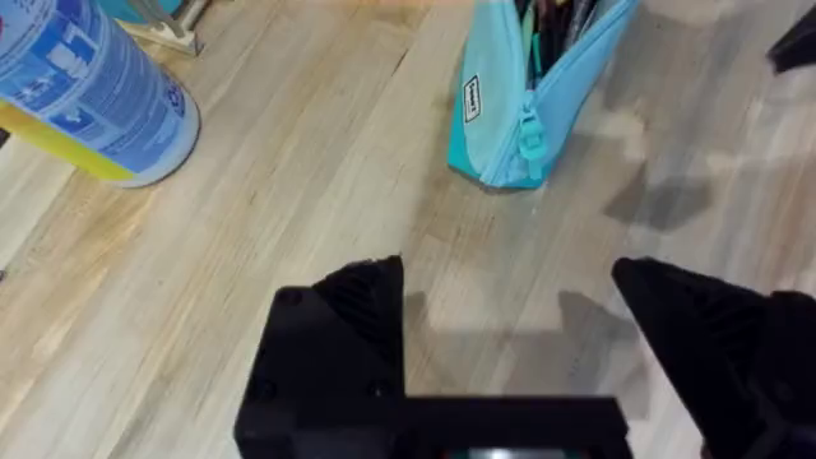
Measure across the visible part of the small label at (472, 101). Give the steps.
Actual size ~ 3.1 cm
Opposite edges: (471, 79), (473, 119)
Size in pixels = sqrt((473 - 471)**2 + (119 - 79)**2) = 40 px
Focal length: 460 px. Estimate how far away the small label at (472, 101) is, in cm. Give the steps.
Depth = focal length * actual size / size in pixels = 460 * 3.1 / 40 = 35.6 cm
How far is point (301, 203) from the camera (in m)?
0.386
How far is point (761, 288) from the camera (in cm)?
32.3
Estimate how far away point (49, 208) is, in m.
0.417
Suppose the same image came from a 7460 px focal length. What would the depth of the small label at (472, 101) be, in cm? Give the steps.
Depth = focal length * actual size / size in pixels = 7460 * 3.1 / 40 = 578.1 cm
